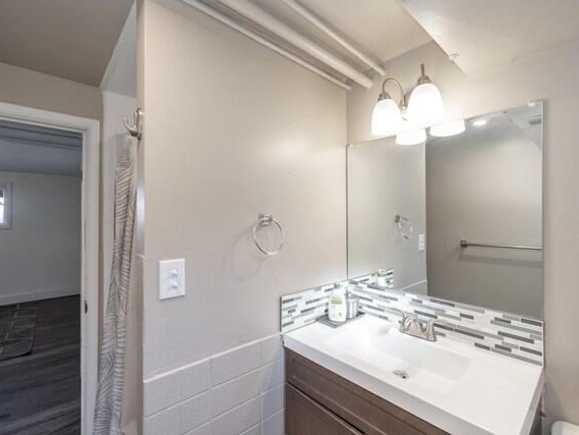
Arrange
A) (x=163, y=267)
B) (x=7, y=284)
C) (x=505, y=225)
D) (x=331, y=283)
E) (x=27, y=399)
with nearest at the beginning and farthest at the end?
(x=163, y=267)
(x=505, y=225)
(x=331, y=283)
(x=27, y=399)
(x=7, y=284)

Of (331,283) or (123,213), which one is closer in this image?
(123,213)

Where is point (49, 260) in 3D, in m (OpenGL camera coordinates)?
(-4.37, -0.78, -4.89)

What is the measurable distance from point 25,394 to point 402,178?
3355 mm

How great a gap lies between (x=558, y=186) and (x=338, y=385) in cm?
108

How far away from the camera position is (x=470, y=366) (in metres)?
1.03

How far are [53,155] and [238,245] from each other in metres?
3.65

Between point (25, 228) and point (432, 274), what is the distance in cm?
626

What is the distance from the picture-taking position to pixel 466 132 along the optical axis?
3.99 ft

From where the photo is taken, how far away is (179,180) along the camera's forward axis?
3.18 ft

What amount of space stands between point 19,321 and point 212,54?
4870 mm

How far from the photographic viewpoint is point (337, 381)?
104cm

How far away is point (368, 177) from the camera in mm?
1597

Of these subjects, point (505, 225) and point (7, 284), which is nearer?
point (505, 225)

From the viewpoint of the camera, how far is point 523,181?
3.49 feet

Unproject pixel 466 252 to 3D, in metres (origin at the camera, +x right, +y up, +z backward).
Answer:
(0.82, -0.16, -1.26)

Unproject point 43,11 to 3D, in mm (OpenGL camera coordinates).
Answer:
(-963, 803, -1051)

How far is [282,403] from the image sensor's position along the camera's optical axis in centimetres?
126

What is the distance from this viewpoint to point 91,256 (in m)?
1.61

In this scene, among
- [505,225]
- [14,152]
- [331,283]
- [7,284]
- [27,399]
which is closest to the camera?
[505,225]

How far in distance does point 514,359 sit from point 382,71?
1402 millimetres

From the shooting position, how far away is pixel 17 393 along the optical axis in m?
2.24

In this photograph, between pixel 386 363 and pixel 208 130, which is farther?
pixel 386 363
